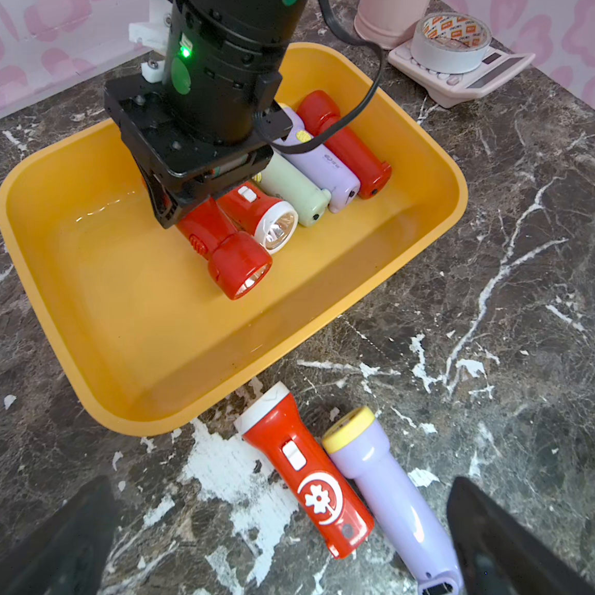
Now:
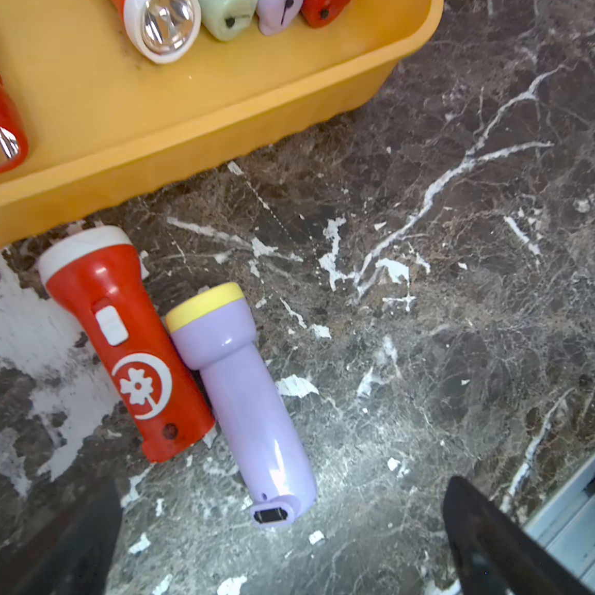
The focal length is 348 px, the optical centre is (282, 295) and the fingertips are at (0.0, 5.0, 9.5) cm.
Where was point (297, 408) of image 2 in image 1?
[426, 496]
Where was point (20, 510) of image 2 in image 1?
out of view
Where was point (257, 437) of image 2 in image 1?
[411, 526]
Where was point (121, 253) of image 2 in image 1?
[289, 401]
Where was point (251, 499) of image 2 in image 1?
[412, 580]
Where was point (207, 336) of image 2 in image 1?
[358, 452]
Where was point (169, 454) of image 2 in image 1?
[348, 550]
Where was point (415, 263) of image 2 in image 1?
[486, 358]
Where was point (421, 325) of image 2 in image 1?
[505, 408]
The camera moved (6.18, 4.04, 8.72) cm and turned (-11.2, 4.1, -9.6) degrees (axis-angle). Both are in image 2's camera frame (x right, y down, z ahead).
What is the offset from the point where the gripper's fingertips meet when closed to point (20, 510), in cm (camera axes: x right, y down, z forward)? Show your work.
Match in image 1: out of view, so can't triangulate
Depth ≈ 18.4 cm
Right of the camera ≈ -13.9 cm
Down from the camera ≈ 10.7 cm
Offset = (right, down, depth) − fingertips = (-13.9, 10.7, 18.4) − (0.0, 5.0, 9.5) = (-13.9, 5.7, 8.9) cm
Between the fingers? no
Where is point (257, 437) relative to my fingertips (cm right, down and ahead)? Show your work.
Match in image 1: (411, 526)
Lens distortion: small
With the camera's turn undone = (411, 526) rotated by (11.2, -4.1, 9.6) degrees = (342, 449)
Parallax in x = 342 − 257 = 85 px
Pixels from centre = 342 − 282 = 60 px
Depth = (focal length × move right − pixels from centre × move ahead) ÷ parallax = (348 × 6.18 − 60 × 8.72) ÷ 85 = (2150.64 − 523.2) ÷ 85 = 1627.44 ÷ 85 = 19.1 cm
Right of the camera ≈ -1.4 cm
Down from the camera ≈ 7.3 cm
Offset = (right, down, depth) − fingertips = (-1.4, 7.3, 19.1) − (0.0, 5.0, 9.5) = (-1.4, 2.3, 9.6) cm
Between the fingers? no
